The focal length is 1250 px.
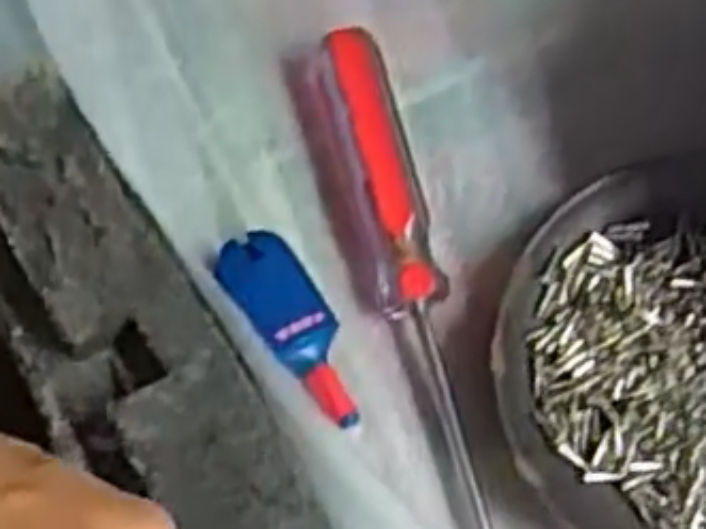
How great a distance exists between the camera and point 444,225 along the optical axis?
35.5cm

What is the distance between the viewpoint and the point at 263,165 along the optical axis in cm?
36.1

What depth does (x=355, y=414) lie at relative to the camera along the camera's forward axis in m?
0.325

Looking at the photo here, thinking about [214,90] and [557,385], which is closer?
[557,385]

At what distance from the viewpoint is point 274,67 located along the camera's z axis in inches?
14.58

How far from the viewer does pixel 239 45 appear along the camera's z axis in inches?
14.71

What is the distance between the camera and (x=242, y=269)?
336 mm

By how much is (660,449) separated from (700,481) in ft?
0.042

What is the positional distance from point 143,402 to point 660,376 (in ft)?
0.436

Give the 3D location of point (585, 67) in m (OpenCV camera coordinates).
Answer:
(0.067, -0.056, 0.368)

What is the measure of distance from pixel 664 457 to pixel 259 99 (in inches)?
6.02

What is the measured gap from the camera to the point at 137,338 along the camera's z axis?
326 mm

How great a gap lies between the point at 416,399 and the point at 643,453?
0.061m

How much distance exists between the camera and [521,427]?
0.317 metres

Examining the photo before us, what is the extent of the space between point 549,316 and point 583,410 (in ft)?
0.088

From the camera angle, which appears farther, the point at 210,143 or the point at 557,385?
the point at 210,143

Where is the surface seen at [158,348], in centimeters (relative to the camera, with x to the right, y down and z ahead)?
(-5.0, 2.2, 32.3)

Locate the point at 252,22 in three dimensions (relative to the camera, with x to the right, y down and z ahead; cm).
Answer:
(-2.9, -7.0, 37.5)

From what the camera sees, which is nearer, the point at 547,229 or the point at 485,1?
the point at 547,229

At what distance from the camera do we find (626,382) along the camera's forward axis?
0.321 m

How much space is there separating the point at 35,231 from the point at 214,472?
0.270 feet
